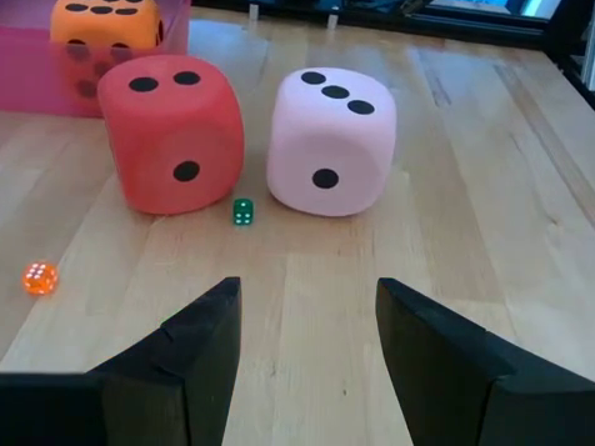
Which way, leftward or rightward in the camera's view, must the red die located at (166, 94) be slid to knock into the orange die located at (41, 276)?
leftward
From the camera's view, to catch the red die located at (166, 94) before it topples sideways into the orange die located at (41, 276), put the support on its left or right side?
left
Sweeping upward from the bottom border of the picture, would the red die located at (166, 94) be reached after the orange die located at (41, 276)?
yes
